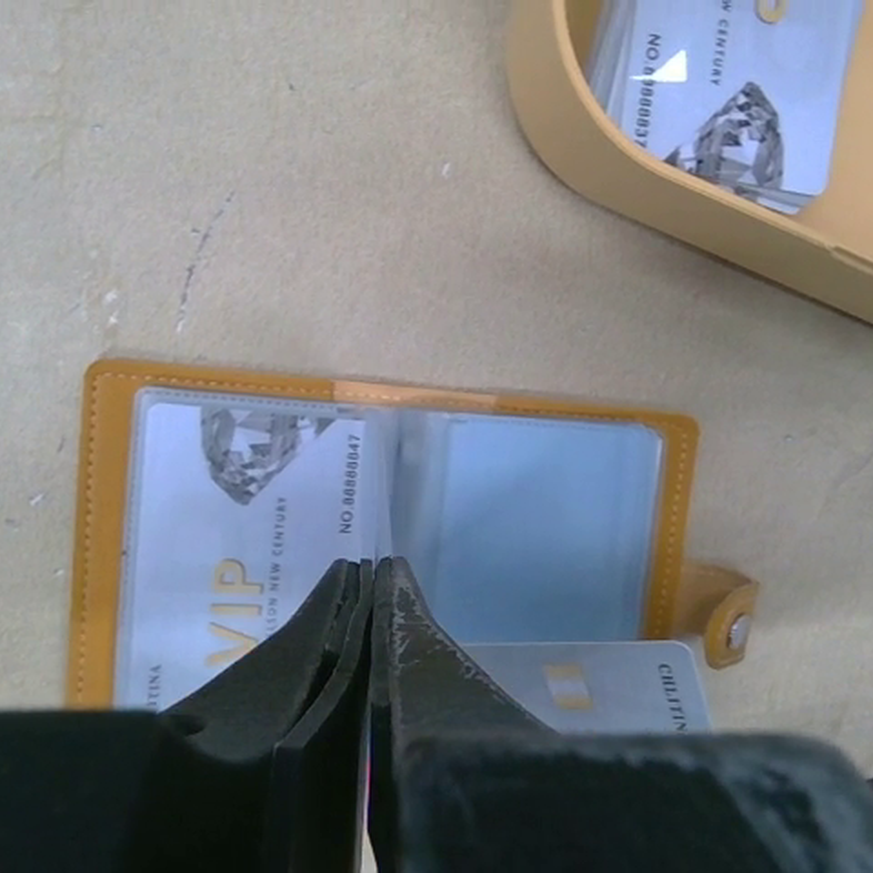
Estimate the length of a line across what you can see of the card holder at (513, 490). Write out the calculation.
Actual size: about 15.8 cm
Opposite edges: (77, 531), (680, 559)
Size in the image = sqrt((680 - 77)^2 + (559 - 531)^2) = 604 px
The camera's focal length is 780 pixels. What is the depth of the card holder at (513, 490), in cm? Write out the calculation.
Depth = focal length * actual size / size in the image = 780 * 15.8 / 604 = 20.4 cm
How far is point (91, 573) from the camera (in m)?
0.189
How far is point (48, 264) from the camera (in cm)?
18.0
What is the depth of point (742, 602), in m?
0.213
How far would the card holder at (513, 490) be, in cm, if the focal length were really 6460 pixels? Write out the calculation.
Depth = focal length * actual size / size in the image = 6460 * 15.8 / 604 = 169.0 cm
